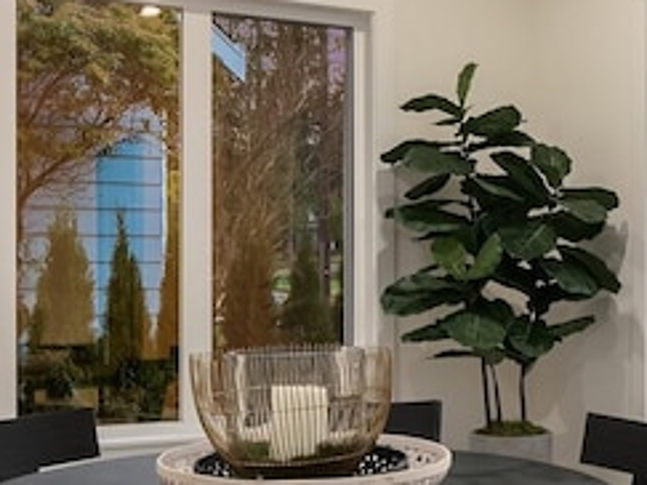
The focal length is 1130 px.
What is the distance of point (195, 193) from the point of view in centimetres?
454

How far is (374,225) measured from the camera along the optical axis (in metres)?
4.76

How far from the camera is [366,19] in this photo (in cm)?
478

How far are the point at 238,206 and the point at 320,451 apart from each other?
2471 millimetres

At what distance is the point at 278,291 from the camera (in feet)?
15.4

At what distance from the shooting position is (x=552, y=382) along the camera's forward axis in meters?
4.80

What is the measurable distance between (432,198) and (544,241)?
0.79 metres

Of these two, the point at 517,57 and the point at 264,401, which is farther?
the point at 517,57

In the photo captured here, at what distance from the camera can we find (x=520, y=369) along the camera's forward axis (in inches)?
184

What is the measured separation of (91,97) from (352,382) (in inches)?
96.9

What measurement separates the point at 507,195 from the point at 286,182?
36.6 inches

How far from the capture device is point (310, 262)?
473 centimetres

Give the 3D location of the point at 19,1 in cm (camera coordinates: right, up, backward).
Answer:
(-107, 86, -436)

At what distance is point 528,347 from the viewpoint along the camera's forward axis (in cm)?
421

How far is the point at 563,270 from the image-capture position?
4.20 meters

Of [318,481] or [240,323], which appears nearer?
[318,481]

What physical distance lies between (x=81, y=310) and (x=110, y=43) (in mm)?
1006

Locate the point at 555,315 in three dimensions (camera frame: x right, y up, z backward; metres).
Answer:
(0.98, -0.31, -4.70)

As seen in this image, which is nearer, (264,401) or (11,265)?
(264,401)

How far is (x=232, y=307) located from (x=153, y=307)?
31 cm

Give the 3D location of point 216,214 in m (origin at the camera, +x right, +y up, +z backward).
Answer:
(-0.41, 0.11, -4.60)
